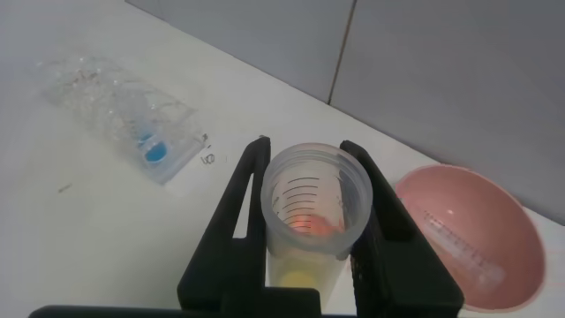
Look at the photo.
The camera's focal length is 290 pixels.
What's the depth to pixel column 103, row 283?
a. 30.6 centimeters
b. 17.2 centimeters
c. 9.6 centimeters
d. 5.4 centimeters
a
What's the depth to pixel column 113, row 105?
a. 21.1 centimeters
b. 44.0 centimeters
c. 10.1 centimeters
b
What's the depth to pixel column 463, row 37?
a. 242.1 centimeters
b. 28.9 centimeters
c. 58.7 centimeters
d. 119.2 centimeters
b
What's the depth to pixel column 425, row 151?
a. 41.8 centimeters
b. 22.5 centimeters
a
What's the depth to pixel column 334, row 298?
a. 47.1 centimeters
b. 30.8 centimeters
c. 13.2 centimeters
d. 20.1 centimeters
b
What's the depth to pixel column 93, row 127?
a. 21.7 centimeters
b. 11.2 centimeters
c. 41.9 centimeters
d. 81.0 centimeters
c
